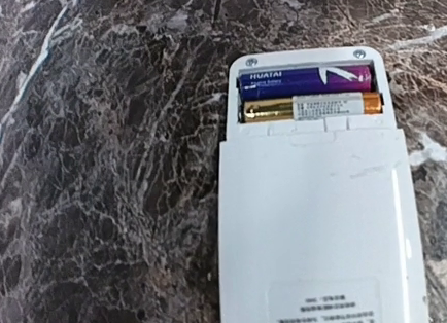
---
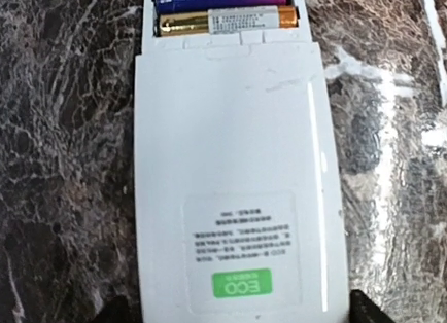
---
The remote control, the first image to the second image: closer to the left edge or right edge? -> left edge
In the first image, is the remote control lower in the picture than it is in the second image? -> yes
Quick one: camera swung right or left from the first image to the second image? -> right
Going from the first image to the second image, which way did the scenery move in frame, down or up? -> up
